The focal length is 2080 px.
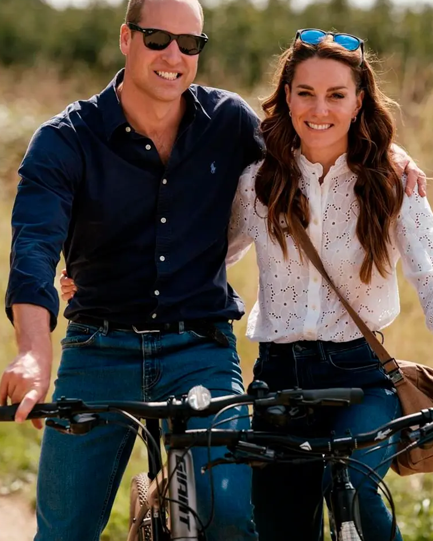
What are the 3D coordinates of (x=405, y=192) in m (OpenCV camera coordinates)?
(0.68, -0.28, 7.42)

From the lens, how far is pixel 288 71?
7.66m

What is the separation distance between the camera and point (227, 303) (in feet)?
25.3

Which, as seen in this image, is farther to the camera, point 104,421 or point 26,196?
point 26,196

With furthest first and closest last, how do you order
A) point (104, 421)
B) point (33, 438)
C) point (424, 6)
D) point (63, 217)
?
point (424, 6)
point (33, 438)
point (63, 217)
point (104, 421)

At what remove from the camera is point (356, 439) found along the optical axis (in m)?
5.77

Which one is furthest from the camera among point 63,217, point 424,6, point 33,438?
point 424,6

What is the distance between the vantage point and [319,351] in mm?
7335

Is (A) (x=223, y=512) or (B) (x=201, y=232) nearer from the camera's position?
(A) (x=223, y=512)

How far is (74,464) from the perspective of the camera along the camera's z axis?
7.08 metres

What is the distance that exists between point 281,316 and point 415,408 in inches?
25.4

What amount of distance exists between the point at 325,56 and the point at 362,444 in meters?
2.05

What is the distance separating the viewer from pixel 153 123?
767 cm

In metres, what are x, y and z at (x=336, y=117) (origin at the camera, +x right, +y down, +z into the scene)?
(0.42, -0.54, 7.35)

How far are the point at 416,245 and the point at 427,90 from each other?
69.5ft

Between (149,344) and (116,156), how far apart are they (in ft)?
2.30

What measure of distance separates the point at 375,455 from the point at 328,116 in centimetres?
124

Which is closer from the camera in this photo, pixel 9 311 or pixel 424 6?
pixel 9 311

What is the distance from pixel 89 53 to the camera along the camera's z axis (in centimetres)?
4005

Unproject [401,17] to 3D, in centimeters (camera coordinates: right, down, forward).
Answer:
(306, -418, 3434)

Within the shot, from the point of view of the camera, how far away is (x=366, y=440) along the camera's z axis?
227 inches

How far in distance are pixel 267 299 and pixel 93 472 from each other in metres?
0.98

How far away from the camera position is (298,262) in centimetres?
751
